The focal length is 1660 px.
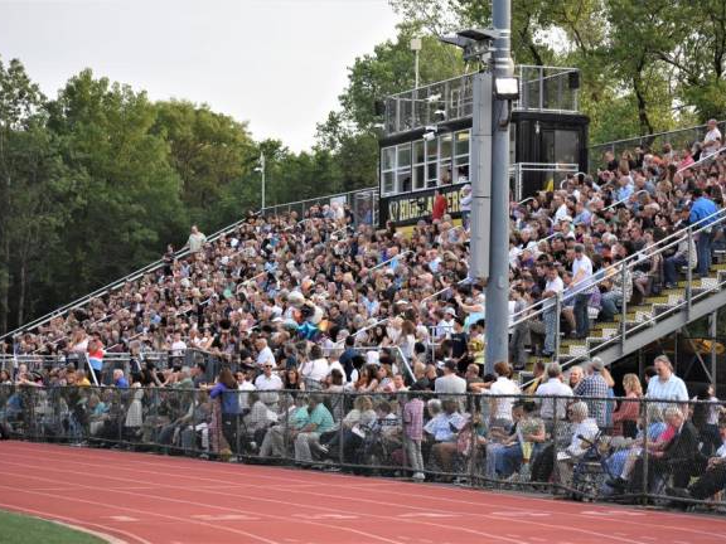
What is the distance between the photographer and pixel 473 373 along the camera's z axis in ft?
80.1

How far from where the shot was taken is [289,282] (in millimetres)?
43049

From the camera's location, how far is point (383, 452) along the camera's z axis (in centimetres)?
2448

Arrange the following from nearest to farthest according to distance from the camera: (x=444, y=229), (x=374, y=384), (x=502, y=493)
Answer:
(x=502, y=493) < (x=374, y=384) < (x=444, y=229)

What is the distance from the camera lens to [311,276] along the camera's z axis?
4279 cm

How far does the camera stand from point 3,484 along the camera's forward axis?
77.2 feet

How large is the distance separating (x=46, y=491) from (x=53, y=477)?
8.15 ft

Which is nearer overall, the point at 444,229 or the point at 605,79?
the point at 444,229

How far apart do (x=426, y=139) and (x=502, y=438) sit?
2483 cm

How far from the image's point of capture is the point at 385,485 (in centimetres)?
2294

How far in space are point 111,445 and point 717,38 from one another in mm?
31643

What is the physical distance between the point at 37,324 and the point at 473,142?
41.9 meters

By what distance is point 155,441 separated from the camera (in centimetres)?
3111

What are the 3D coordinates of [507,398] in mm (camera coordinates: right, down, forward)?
(1886, 1656, 21641)

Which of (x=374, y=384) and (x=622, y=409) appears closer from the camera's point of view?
(x=622, y=409)

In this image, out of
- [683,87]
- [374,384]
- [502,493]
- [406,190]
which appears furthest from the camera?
[683,87]

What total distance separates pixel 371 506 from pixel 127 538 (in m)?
4.19

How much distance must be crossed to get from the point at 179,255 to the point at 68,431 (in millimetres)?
27770

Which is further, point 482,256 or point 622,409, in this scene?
point 482,256

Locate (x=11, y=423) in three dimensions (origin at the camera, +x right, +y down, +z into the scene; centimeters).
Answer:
(-787, 340, 3719)

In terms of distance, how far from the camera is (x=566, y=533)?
54.6ft

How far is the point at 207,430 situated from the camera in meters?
29.2

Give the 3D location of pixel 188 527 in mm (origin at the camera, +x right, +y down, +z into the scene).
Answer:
(-1824, 2667, 17328)
